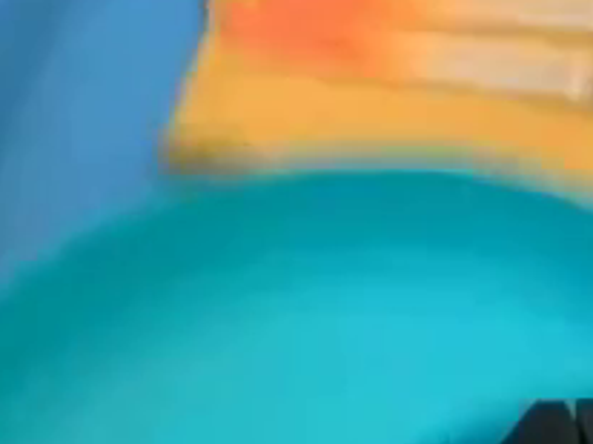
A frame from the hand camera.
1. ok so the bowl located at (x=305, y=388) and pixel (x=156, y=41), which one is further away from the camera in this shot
Pixel (x=156, y=41)
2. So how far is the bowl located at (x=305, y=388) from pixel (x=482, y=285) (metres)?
About 0.055 metres
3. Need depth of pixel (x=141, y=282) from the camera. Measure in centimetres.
About 22.8 centimetres
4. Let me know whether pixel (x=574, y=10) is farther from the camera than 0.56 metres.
No
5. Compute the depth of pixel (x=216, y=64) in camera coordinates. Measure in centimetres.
About 29.2 centimetres
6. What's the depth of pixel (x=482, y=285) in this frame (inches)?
About 9.6 inches
